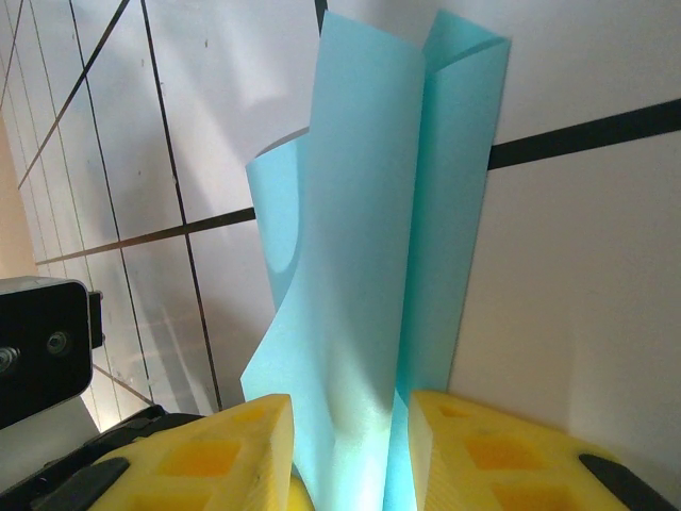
what's the gap in depth from pixel [515, 238] to pixel [18, 434]
A) 124mm B) 68mm
B
Quick check: how far is pixel [61, 431] from pixel [18, 434]?
A) 14mm B) 29mm
A
what is distance between pixel [219, 186] and pixel [444, 66]
A) 415mm B) 93mm C) 197mm D) 44mm
B
